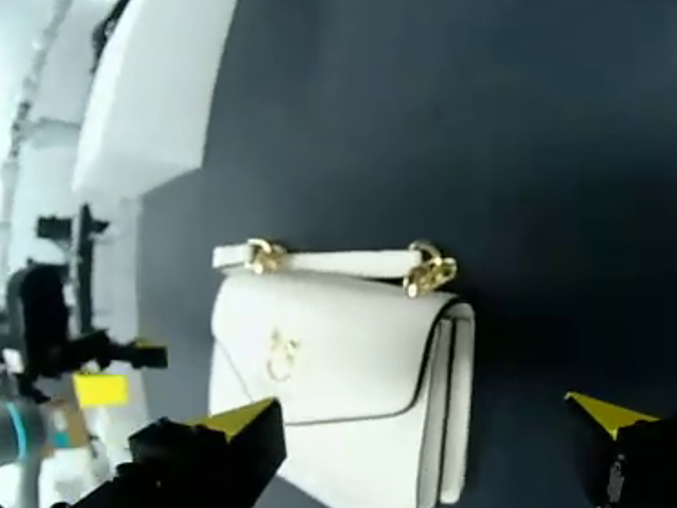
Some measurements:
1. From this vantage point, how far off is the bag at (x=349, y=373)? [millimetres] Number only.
192
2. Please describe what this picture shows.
A white handbag with gold-coloured hardware rests on a dark surface between the black and yellow tips of a gripper, with a white block-like object and some blurred equipment off to the left.
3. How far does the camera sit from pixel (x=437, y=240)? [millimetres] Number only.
228
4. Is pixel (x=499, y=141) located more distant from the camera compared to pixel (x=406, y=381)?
Yes.
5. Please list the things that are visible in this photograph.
In view are a white handbag with gold-coloured fittings, a white box-like object, a dark surface, black gripper tips with yellow parts, and blurred black equipment with a yellow patch near it.
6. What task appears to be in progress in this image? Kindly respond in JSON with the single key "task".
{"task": "positioning an open gripper near an item on a dark surface, possibly to grasp or handle it"}
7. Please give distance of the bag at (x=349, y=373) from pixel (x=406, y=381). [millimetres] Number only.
34
